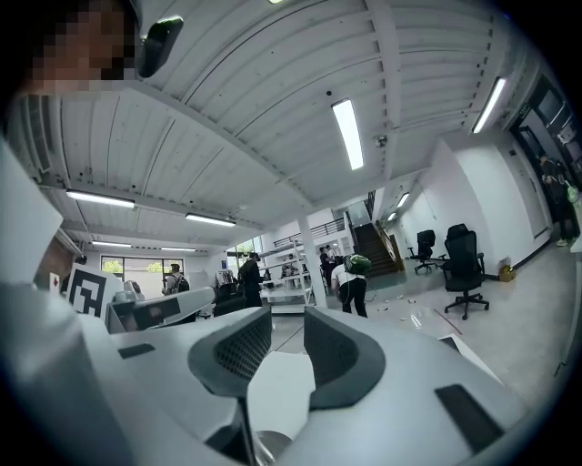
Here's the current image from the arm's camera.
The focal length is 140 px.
Prompt: Give me the range from the camera to the spot at (191, 229). (in m) Round it.
Response: About 3.6 m

Prompt: Now find how far the spot at (298, 184) is from the spot at (191, 229). (in m) Round it.
Response: About 3.3 m

Prompt: distance camera the spot at (298, 184)
(in m) Round it.
Response: About 2.9 m

Prompt: depth from camera for the spot at (262, 147)
(in m) Round it.
Response: About 1.8 m

Prompt: Which is at less depth: the spot at (294, 343) or the spot at (346, 174)?
Response: The spot at (294, 343)

